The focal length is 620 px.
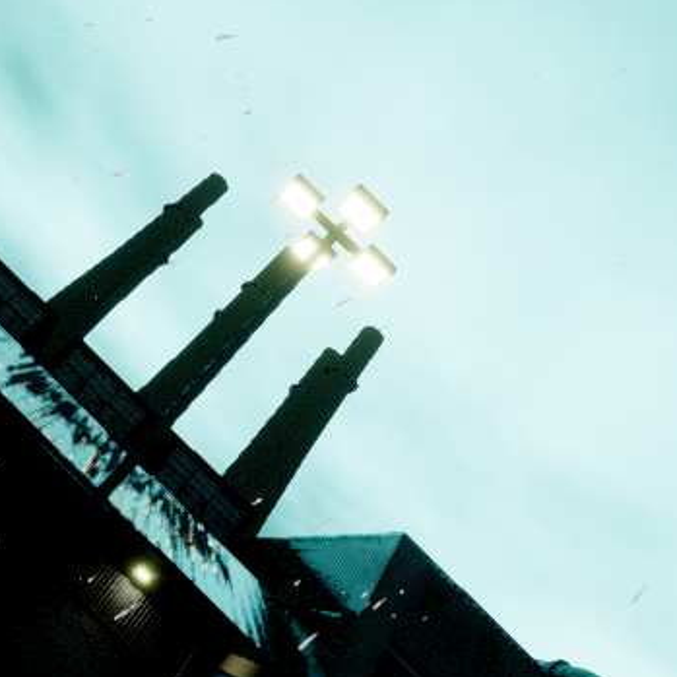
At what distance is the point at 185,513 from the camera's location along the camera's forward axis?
2306 centimetres

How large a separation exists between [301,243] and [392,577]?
427 inches

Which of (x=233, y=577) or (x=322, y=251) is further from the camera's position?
(x=233, y=577)

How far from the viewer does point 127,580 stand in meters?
21.9

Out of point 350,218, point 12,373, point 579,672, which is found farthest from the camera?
point 579,672

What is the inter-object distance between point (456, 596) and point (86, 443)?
11.7 metres

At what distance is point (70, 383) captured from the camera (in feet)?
83.6

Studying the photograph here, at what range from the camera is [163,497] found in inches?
872

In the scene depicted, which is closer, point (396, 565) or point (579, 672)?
point (396, 565)

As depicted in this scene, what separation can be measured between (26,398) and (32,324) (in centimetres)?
899

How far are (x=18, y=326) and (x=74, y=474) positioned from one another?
38.0 ft

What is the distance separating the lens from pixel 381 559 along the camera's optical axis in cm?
1902

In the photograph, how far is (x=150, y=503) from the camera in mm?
19972

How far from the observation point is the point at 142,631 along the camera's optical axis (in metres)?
21.8

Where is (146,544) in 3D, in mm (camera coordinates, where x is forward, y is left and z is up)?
(16746, 5111, -5229)

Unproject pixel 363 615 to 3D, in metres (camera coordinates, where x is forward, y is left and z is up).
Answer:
(17.79, -0.49, -7.05)

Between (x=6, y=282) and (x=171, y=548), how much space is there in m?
14.3

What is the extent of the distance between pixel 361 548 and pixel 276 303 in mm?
13060

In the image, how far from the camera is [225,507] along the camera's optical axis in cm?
2748

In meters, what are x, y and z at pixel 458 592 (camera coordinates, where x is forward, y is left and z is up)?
(19.60, -3.23, -7.01)

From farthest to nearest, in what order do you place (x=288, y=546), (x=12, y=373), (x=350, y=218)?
1. (x=288, y=546)
2. (x=12, y=373)
3. (x=350, y=218)

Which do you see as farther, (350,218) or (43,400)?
(43,400)

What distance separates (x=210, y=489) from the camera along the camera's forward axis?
27332 millimetres
